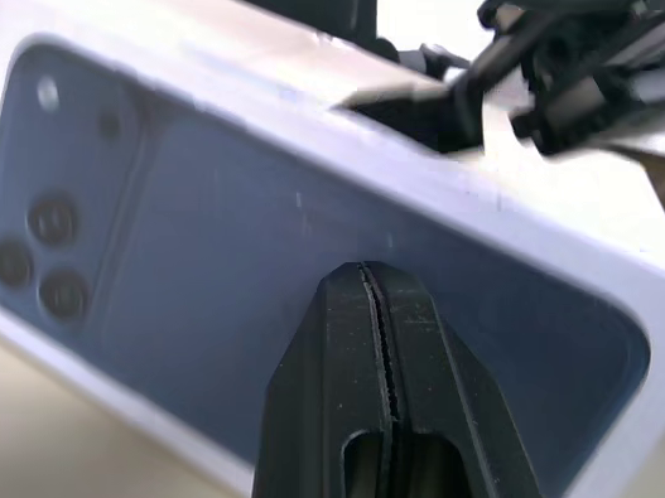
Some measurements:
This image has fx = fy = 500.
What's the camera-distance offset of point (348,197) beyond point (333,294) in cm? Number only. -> 2.9
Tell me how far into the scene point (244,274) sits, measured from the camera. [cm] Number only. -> 11.5
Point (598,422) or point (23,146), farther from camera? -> point (23,146)
